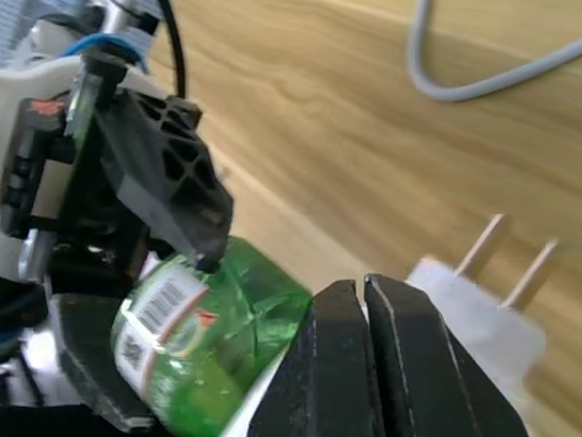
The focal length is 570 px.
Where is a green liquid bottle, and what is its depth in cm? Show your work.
Location: (194, 335)
Endpoints: (145, 402), (260, 253)
Size in the image = sqrt((260 - 145)^2 + (402 - 253)^2) = 188 px
Real size: about 5.0 cm
Depth = focal length * real size / size in the image = 570 * 5.0 / 188 = 15.2 cm
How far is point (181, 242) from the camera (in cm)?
12.1
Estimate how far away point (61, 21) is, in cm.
24.6
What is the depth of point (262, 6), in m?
0.46
